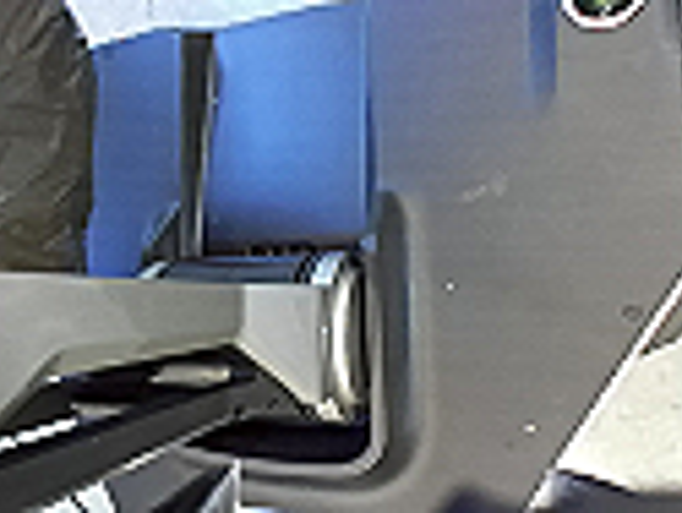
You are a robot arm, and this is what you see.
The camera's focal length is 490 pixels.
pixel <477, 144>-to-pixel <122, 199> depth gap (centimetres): 11.5
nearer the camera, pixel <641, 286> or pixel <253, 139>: pixel <641, 286>
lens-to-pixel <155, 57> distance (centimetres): 49.5
